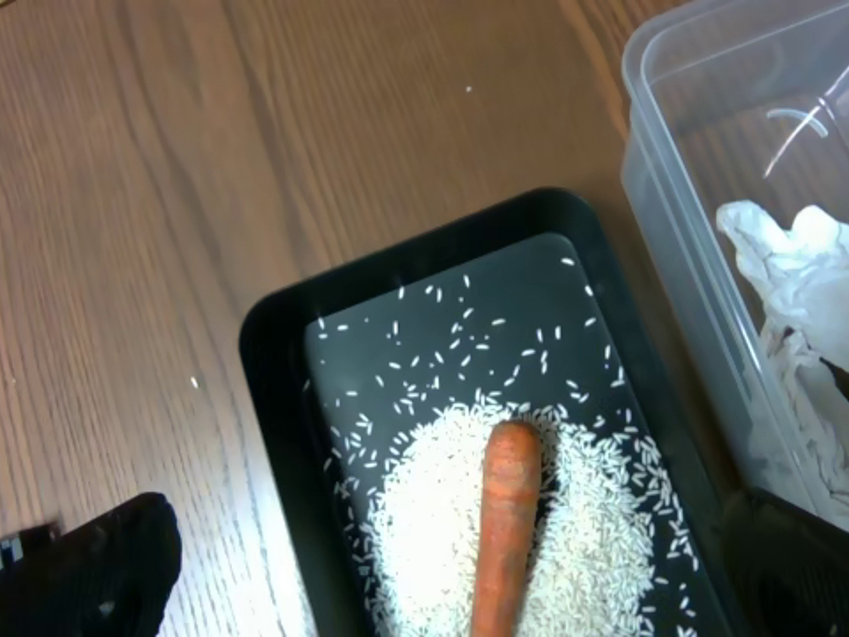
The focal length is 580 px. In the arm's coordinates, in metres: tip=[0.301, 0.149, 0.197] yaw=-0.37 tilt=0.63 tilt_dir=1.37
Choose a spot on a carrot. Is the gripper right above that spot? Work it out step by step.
Carrot: pixel (506, 514)
Going straight down, the gripper lands at: (489, 454)
Gap right in the image ≈ 0.008 m
Gap up in the image ≈ -0.027 m
Image right, in the arm's axes = (cos(yaw), sin(yaw)) = (cos(-0.37), sin(-0.37)) = (0.932, -0.362)
Image up, in the arm's axes = (-sin(yaw), cos(yaw)) = (0.362, 0.932)
Move = gap right × image right + gap up × image up = 0.008 × (0.932, -0.362) + (-0.027) × (0.362, 0.932) = (-0.002, -0.028) m
Goal = tip + move = (0.301, 0.149) + (-0.002, -0.028) = (0.299, 0.121) m
Distance to move = √((-0.002)² + (-0.028)²) = 0.028 m
Lined up (within 0.02 m)? 0.028 ≥ 0.02, so no
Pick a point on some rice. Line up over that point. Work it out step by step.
Rice: pixel (593, 542)
Going straight down, the gripper lands at: (489, 454)
Gap right in the image ≈ 0.050 m
Gap up in the image ≈ -0.043 m
Image right, in the arm's axes = (cos(yaw), sin(yaw)) = (cos(-0.37), sin(-0.37)) = (0.932, -0.362)
Image up, in the arm's axes = (-sin(yaw), cos(yaw)) = (0.362, 0.932)
Move = gap right × image right + gap up × image up = 0.050 × (0.932, -0.362) + (-0.043) × (0.362, 0.932) = (0.031, -0.058) m
Goal = tip + move = (0.301, 0.149) + (0.031, -0.058) = (0.332, 0.091) m
Distance to move = √(0.031² + (-0.058)²) = 0.066 m
Lined up before the move (within 0.02 m)? 0.066 ≥ 0.02, so no
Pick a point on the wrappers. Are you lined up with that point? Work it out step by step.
Wrappers: pixel (839, 303)
Going straight down, the gripper lands at: (489, 454)
Gap right in the image ≈ 0.156 m
Gap up in the image ≈ 0.067 m
Image right, in the arm's axes = (cos(yaw), sin(yaw)) = (cos(-0.37), sin(-0.37)) = (0.932, -0.362)
Image up, in the arm's axes = (-sin(yaw), cos(yaw)) = (0.362, 0.932)
Move = gap right × image right + gap up × image up = 0.156 × (0.932, -0.362) + 0.067 × (0.362, 0.932) = (0.170, 0.006) m
Goal = tip + move = (0.301, 0.149) + (0.170, 0.006) = (0.471, 0.155) m
Distance to move = √(0.170² + 0.006²) = 0.170 m
Lined up (within 0.02 m)? 0.170 ≥ 0.02, so no
